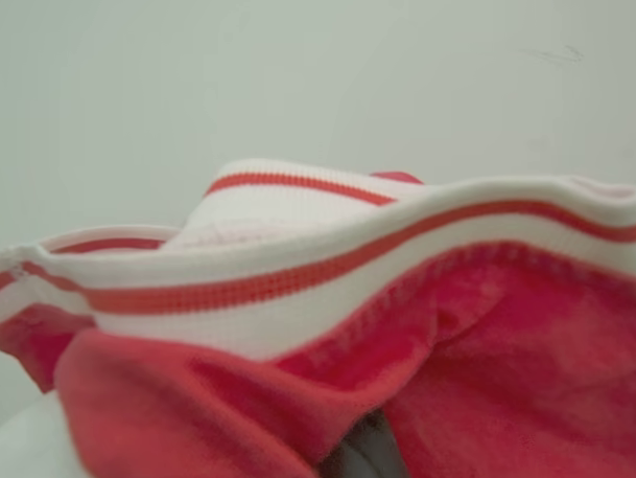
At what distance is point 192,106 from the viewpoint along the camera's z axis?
1.920 ft

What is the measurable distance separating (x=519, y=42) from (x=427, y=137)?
149 mm

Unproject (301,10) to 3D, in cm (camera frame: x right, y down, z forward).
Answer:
(-1.8, -24.5, 59.0)

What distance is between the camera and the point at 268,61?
591 mm

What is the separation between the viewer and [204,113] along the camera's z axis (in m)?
0.59

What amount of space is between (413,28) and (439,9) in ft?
0.12

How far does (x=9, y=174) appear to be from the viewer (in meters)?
0.56

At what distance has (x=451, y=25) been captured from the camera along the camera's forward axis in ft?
2.00

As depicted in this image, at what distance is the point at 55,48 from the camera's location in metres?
0.56

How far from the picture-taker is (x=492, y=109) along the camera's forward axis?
623 millimetres

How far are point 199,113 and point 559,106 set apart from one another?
42.0 centimetres

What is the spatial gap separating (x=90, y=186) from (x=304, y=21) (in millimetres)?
296

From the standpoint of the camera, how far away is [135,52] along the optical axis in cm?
57.3

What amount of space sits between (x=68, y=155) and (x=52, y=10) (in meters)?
0.14

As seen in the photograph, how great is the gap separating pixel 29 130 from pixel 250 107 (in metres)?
0.24

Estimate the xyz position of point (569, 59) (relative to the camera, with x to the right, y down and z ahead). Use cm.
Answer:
(29.5, -21.0, 62.8)

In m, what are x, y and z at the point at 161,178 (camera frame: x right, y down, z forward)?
(-0.176, -0.067, 0.586)

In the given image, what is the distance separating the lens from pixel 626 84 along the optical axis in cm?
63.7
